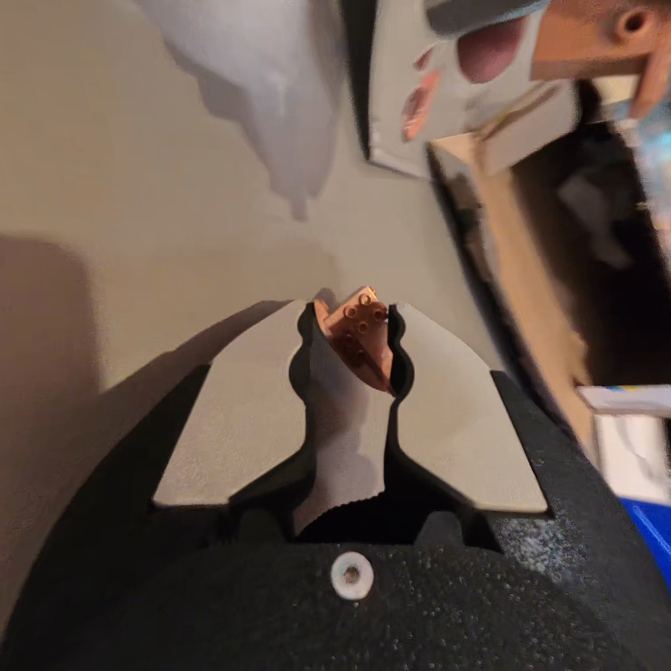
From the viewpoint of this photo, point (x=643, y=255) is 0.35 metres away.
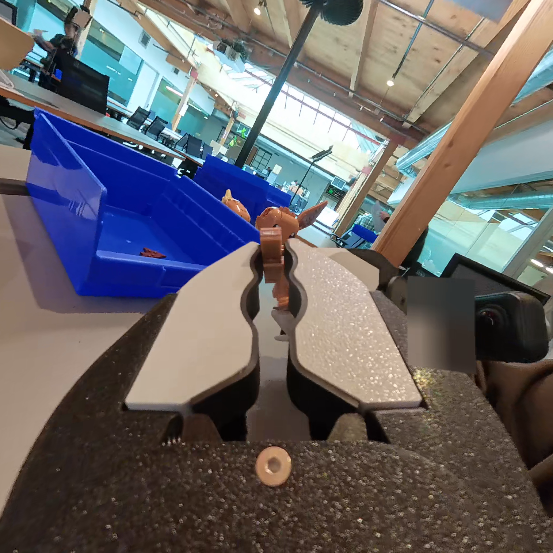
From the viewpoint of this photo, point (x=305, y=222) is 0.54 metres away.
